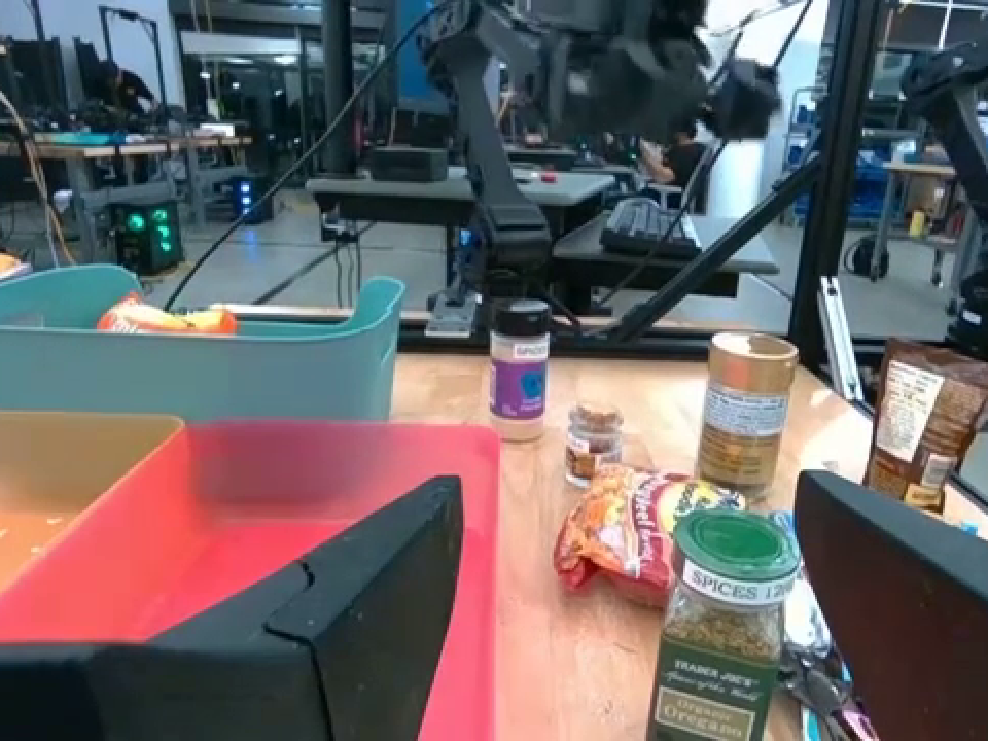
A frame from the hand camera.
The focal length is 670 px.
**Question:** the purple label at pixel (513, 377) how wide
Answer in a sentence.
**Answer:** The width of the purple label at pixel (513, 377) is 4.3 cm.

**Question:** Need the farther of the purple label at pixel (513, 377) and the spice jar at pixel (733, 554) from the camera. Answer in a sentence.
**Answer:** Seen from the camera, of the purple label at pixel (513, 377) and the spice jar at pixel (733, 554) the further one is the purple label.

**Question:** Say which is more distant from the camera: the teal bin at pixel (25, 350) or the orange food packet at pixel (130, 309). Answer in a sentence.
**Answer:** When the teal bin at pixel (25, 350) and the orange food packet at pixel (130, 309) are compared by camera distance, the farther is the orange food packet.

